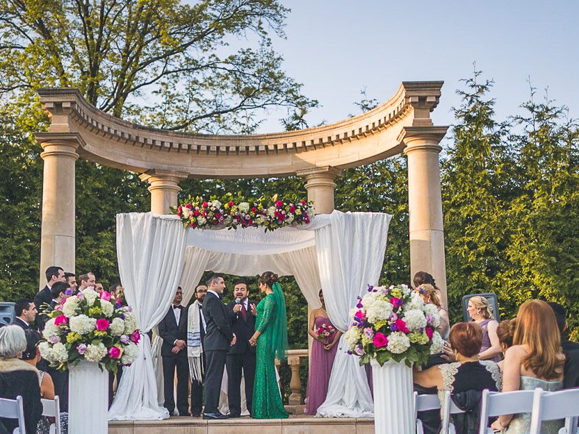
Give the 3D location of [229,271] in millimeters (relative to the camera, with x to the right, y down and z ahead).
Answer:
(-982, 897, 13599)

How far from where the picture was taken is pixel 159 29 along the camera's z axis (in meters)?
21.3

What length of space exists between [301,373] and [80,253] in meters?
5.52

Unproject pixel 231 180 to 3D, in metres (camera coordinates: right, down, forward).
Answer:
(-1.51, -0.93, 21.44)

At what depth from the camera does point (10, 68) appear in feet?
67.8

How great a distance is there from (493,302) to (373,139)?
4614 millimetres

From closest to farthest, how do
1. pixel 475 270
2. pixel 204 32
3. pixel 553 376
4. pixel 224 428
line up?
pixel 553 376 → pixel 224 428 → pixel 475 270 → pixel 204 32

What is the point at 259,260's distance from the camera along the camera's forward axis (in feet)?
44.7

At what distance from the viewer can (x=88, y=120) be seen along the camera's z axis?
13.3 meters

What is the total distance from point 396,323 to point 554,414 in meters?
1.92

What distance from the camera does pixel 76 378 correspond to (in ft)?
20.4

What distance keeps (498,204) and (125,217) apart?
952cm

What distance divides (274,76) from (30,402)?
57.2 feet

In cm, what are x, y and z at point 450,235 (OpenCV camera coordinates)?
(346, 40, 1833)

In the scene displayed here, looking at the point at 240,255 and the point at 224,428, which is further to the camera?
the point at 240,255

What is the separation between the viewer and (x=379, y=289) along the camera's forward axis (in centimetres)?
647

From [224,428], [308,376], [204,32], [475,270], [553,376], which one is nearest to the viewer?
[553,376]

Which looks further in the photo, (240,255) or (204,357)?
(240,255)

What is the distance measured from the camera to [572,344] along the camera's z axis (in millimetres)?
6496

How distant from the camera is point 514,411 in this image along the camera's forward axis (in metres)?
4.86

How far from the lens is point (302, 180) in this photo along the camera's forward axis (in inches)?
849

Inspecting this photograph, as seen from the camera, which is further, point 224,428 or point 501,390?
point 224,428

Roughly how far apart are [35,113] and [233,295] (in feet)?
31.0
